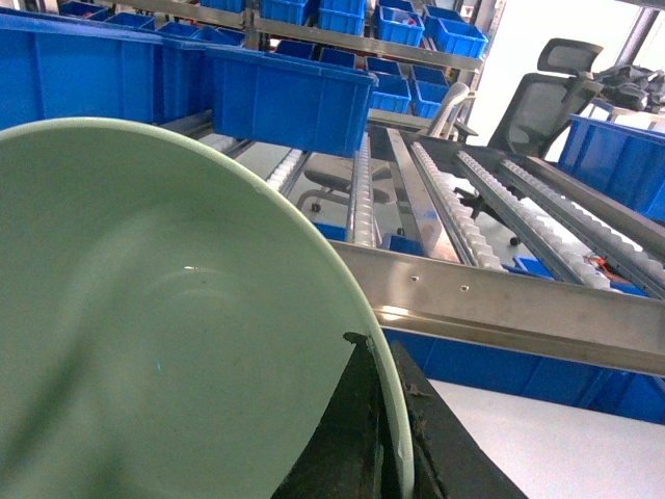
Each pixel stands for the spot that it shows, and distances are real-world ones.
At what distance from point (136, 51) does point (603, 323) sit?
2.757 feet

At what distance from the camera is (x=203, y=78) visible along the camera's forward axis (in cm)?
96.8

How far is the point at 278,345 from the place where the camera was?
11.4 cm

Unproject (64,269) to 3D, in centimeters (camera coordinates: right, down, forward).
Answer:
(-7.4, 0.3, 11.0)

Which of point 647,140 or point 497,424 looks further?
point 647,140

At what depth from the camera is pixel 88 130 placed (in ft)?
0.229

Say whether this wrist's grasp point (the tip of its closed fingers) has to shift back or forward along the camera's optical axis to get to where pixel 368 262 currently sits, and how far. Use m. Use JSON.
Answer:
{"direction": "forward", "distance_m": 0.369}

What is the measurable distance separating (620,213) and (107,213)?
1.024 m

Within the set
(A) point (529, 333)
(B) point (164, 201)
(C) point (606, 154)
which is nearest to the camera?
(B) point (164, 201)

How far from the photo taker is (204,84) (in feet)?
3.214

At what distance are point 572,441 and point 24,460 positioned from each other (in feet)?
1.938

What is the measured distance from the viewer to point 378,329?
8.3 cm

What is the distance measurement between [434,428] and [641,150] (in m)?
1.154

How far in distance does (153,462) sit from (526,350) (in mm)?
490

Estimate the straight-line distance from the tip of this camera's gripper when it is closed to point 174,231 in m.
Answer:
0.063

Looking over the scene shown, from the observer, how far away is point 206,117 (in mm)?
967

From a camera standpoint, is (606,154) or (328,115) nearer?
(328,115)

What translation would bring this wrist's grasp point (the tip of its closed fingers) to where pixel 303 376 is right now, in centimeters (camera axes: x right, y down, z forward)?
(-2.0, 0.9, 1.0)

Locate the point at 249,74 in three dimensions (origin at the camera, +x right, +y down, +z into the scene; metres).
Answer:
(-0.192, -0.377, 0.853)

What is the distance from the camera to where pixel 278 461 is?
11.5 centimetres

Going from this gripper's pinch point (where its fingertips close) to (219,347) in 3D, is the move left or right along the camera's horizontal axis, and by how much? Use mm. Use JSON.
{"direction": "left", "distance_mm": 45}

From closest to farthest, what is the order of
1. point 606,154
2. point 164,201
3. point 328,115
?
point 164,201
point 328,115
point 606,154

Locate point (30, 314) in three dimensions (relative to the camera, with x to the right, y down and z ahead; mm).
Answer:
(-83, 15, 110)

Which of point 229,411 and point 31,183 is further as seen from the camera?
point 229,411

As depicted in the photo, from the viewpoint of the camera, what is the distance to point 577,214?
2.983 feet

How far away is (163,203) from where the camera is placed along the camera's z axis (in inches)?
4.03
